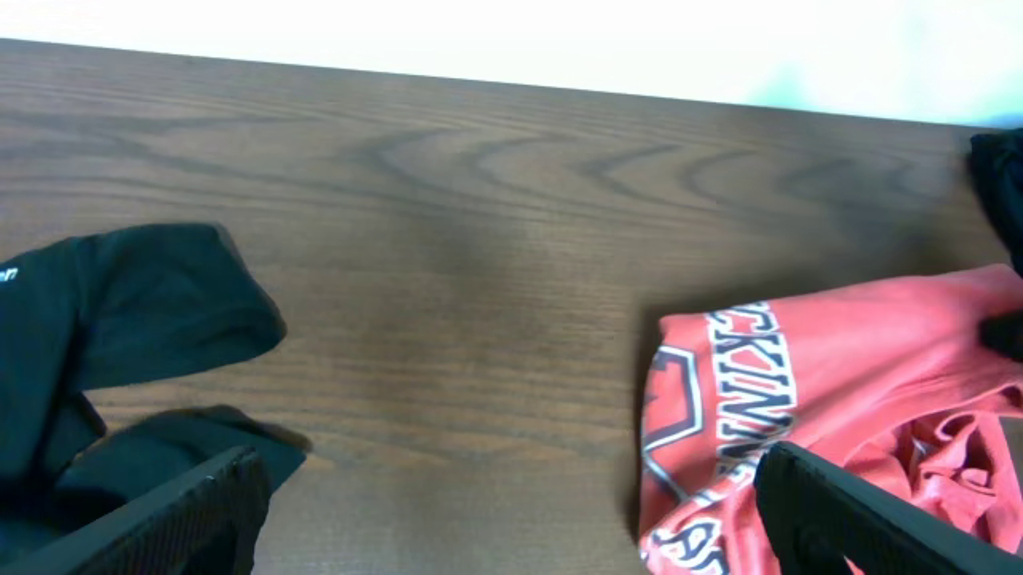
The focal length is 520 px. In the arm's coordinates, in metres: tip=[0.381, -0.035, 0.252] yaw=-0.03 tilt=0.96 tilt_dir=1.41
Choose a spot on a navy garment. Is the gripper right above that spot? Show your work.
Navy garment: pixel (136, 305)
Where the gripper would land: (433, 534)
Error right in the image ≈ -0.199 m
Error up in the image ≈ 0.127 m
Image right, in the arm's axes = (cos(yaw), sin(yaw)) = (cos(-0.03), sin(-0.03)) = (1.000, -0.030)
Image up, in the arm's axes = (-sin(yaw), cos(yaw)) = (0.030, 1.000)
Move = error right × image right + error up × image up = -0.199 × (1.000, -0.030) + 0.127 × (0.030, 1.000) = (-0.195, 0.133) m
Goal = tip + move = (0.381, -0.035) + (-0.195, 0.133) = (0.186, 0.098) m
Length of the move = √((-0.195)² + 0.133²) = 0.236 m
Lined up (within 0.02 m)? 0.236 ≥ 0.02, so no
